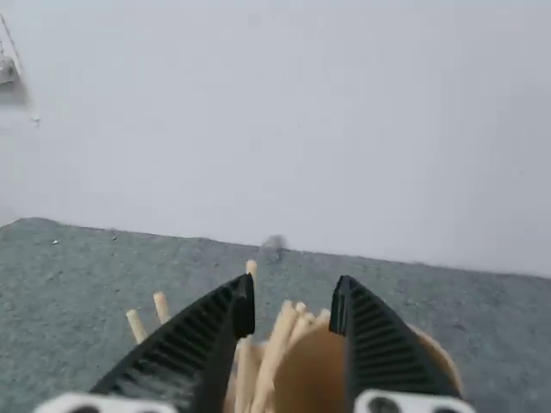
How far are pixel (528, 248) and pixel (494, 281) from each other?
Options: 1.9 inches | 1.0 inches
1.9 inches
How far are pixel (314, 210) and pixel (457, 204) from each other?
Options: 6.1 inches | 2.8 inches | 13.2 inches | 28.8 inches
6.1 inches
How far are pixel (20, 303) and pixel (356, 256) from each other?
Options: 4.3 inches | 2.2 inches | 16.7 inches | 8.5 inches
16.7 inches
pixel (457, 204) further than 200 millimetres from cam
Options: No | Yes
Yes
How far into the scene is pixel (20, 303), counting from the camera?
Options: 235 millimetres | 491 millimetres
491 millimetres
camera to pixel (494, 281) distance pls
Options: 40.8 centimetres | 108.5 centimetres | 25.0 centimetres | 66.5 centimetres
40.8 centimetres
